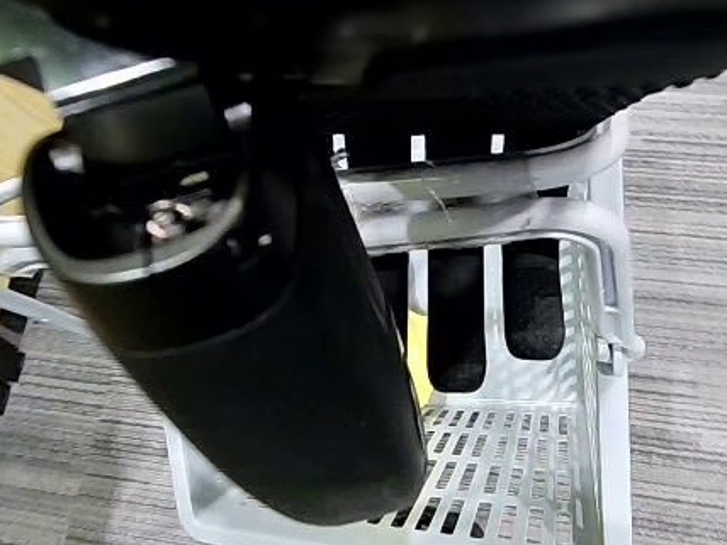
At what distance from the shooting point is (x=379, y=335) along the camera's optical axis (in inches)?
2.65

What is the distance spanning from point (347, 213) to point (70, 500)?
2.532 feet

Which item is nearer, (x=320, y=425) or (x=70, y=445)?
(x=320, y=425)

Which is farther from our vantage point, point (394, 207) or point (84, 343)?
point (84, 343)

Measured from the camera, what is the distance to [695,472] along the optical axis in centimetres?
55.5

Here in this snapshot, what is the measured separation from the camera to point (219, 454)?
66mm

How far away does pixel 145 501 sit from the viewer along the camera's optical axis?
0.663 meters

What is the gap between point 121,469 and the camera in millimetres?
681

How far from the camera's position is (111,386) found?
2.355 ft

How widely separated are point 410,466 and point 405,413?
0.010m

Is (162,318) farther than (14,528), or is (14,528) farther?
(14,528)

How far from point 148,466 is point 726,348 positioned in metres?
0.739

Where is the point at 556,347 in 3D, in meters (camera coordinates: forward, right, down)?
(0.122, 0.048, 0.018)

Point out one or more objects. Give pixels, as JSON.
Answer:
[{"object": "basket", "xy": [559, 500]}]

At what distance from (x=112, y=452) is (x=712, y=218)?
0.843 m

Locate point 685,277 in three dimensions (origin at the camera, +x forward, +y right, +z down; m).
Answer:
(0.632, 0.420, 0.006)

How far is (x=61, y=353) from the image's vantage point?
2.433 ft

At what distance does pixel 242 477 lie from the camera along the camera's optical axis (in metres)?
0.070
